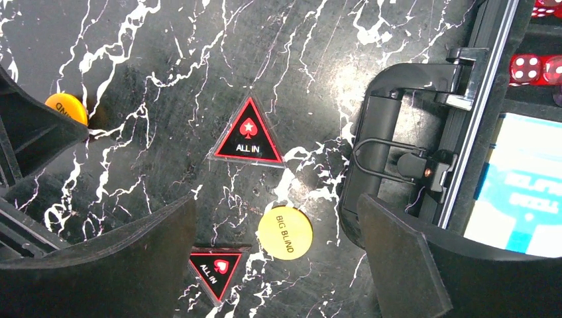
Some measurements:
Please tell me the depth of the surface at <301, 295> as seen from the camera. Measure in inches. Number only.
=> 10
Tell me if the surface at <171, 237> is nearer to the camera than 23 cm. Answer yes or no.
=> Yes.
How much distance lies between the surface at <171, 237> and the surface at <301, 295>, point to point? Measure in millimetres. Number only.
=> 183
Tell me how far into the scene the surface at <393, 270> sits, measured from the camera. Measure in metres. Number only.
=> 0.10
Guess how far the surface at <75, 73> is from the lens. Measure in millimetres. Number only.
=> 272
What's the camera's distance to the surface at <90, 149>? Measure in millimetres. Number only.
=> 281
